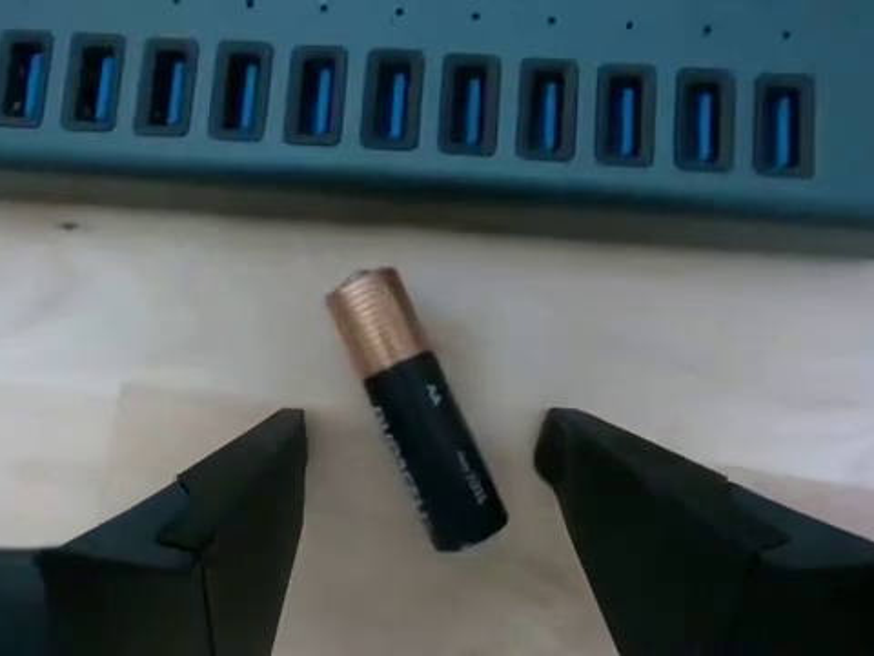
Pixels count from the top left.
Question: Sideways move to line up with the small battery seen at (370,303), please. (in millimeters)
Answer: 10 mm to the left

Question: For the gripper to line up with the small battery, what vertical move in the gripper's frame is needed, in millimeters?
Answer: 27 mm up

